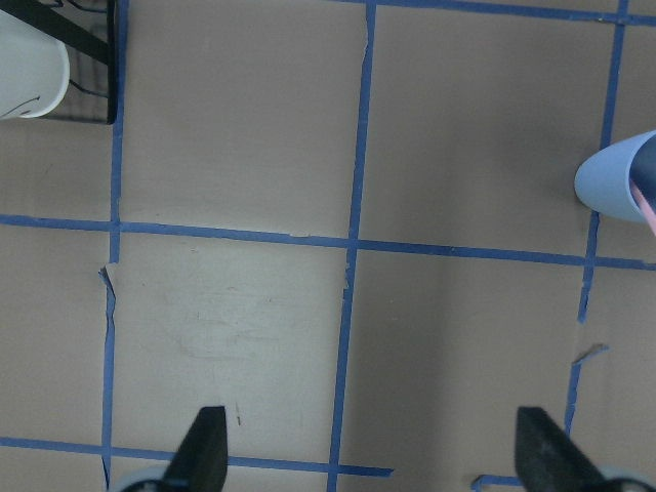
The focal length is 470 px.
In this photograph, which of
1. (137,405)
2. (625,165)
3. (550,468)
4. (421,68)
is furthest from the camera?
(137,405)

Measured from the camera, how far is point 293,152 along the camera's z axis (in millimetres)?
473

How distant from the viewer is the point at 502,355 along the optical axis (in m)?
0.490

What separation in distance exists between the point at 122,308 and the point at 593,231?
1.598 feet

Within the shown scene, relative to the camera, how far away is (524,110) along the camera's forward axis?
0.468 m

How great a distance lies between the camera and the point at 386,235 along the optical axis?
1.574 feet

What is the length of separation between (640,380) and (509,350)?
0.463ft

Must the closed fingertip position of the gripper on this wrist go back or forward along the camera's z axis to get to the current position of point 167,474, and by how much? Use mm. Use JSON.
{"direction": "back", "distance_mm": 49}

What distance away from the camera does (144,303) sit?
488 mm

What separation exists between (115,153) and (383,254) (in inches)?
11.35

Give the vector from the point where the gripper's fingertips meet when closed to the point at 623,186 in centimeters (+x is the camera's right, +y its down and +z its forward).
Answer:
(21.8, -10.5, 21.3)

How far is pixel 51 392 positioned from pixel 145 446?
0.372 feet

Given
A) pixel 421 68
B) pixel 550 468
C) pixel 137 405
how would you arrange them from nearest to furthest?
pixel 550 468 → pixel 421 68 → pixel 137 405

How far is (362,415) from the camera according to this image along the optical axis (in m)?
0.497

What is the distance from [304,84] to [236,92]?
6.8 cm

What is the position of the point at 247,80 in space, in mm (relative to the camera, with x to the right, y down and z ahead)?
(-84, -162, 467)

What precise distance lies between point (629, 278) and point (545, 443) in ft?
1.423

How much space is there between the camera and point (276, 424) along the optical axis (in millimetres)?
498

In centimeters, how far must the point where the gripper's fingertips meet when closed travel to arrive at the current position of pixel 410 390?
35.3

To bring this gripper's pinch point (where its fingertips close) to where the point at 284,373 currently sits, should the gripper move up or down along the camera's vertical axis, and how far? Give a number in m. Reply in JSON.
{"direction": "down", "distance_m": 0.075}

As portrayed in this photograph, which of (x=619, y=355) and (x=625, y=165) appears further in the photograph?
(x=619, y=355)

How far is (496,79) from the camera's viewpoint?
0.465 metres

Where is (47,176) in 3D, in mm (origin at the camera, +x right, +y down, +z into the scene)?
(-287, -69, 477)

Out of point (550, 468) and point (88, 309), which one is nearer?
point (550, 468)

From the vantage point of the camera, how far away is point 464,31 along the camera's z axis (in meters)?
0.461

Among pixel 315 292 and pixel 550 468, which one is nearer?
pixel 550 468

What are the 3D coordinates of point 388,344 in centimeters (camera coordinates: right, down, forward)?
(5.8, 10.3, 49.0)
